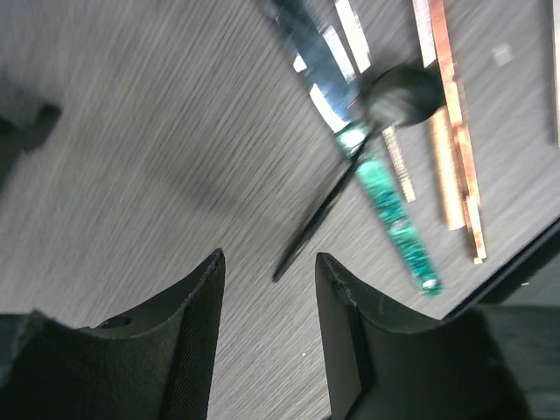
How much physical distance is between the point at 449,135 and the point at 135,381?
6.16 inches

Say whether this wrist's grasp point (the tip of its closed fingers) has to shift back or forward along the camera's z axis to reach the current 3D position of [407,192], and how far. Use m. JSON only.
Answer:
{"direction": "forward", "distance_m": 0.024}

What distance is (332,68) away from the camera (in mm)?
143

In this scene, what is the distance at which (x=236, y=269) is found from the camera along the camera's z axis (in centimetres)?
18.5

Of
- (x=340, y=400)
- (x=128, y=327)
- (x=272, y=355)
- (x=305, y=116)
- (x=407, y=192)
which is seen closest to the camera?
(x=128, y=327)

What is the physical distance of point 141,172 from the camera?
156mm

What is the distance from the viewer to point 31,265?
172mm

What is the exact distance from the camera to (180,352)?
0.236 feet

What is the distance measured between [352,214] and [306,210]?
24 mm

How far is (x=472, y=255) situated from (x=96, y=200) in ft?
0.66

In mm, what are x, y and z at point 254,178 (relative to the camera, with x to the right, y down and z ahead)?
(-13, -16, 162)

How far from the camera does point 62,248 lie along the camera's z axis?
169 mm

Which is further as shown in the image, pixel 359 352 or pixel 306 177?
pixel 306 177

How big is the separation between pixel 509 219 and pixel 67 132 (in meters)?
0.22

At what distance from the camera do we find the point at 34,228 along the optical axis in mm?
163

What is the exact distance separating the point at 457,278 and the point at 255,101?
6.13 inches

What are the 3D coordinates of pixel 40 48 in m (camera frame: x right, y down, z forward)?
(-0.091, -0.062, 0.129)

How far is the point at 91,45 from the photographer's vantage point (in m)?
0.13

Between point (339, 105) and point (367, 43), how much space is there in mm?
27

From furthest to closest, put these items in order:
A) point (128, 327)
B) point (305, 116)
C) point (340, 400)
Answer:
point (305, 116) → point (340, 400) → point (128, 327)

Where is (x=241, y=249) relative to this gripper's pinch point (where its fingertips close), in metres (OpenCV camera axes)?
(-0.017, 0.002, 0.030)

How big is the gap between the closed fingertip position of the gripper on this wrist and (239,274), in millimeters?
45

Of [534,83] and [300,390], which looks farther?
[300,390]

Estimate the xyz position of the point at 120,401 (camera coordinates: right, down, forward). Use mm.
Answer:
(-24, 29, 51)

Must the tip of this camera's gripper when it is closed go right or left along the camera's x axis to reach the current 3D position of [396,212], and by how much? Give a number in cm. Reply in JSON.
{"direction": "right", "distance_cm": 6.1}

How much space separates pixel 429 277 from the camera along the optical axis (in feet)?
0.63

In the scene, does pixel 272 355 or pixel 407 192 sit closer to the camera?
pixel 407 192
